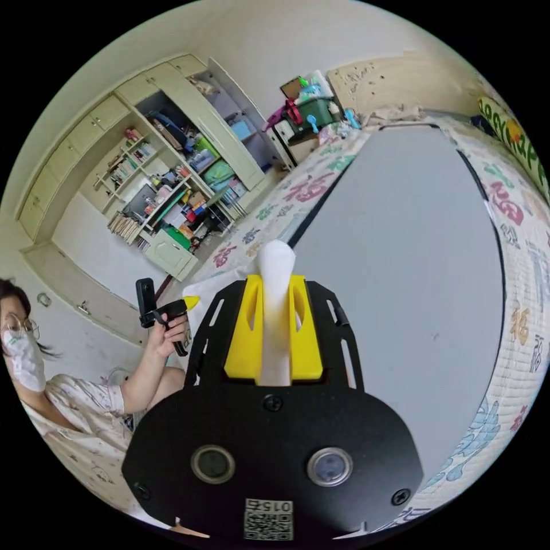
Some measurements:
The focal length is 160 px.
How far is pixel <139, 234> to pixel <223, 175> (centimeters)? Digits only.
272
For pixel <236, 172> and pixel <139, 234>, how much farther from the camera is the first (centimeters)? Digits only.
77
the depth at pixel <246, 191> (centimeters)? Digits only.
440
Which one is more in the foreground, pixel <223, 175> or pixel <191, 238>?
pixel <223, 175>
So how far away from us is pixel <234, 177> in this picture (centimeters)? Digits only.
407
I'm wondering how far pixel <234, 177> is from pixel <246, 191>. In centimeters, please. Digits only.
58
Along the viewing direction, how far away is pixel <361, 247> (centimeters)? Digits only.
60
